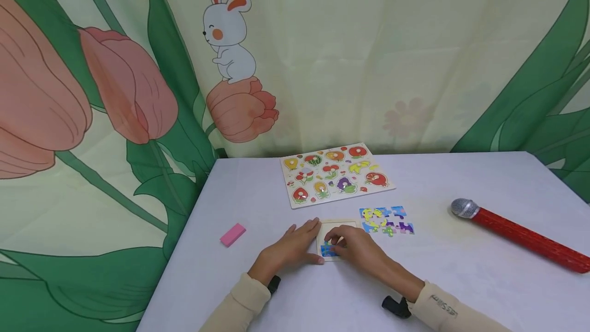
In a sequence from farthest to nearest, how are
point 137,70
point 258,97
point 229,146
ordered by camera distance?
point 229,146 > point 258,97 > point 137,70

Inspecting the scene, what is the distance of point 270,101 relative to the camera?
2.181 feet

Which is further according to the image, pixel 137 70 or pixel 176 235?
pixel 176 235

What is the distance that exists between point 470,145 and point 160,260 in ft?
3.19

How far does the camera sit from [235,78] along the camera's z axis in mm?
590

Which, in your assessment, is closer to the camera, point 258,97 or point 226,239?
point 226,239

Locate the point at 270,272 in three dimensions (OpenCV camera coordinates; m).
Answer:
(-0.040, 0.214, 0.392)

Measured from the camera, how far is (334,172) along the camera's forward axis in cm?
66.4

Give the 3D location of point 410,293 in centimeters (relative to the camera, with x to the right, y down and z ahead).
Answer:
(18.9, 22.6, 34.5)

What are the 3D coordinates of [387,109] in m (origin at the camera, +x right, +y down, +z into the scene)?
(0.290, -0.193, 0.656)

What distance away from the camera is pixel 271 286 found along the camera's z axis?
43.1 cm

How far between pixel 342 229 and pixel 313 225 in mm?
100

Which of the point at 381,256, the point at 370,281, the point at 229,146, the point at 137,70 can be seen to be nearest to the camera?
the point at 381,256

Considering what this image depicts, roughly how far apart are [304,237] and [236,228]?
7.42 inches

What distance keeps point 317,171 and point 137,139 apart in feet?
1.57

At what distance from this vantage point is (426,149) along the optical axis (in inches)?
29.93

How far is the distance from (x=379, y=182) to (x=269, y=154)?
416 mm

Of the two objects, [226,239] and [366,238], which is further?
[226,239]

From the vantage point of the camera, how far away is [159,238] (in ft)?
1.64

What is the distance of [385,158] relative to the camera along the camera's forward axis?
2.252 feet

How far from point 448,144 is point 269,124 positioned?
615mm

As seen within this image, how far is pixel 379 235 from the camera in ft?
1.69

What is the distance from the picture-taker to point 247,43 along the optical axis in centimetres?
53.5
